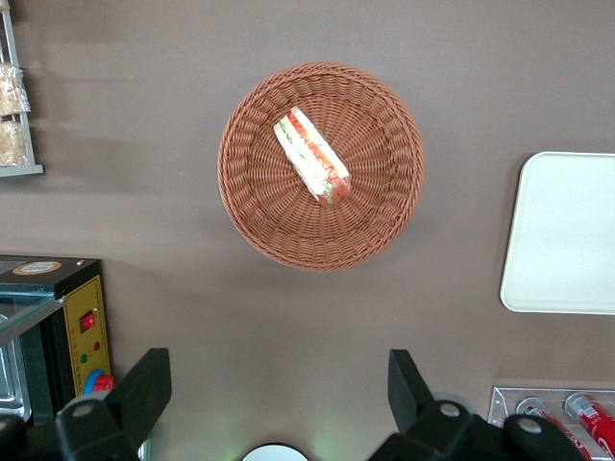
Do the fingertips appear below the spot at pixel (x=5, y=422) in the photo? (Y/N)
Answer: N
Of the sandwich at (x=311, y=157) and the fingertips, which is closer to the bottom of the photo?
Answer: the fingertips
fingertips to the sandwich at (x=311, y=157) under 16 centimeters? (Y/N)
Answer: N
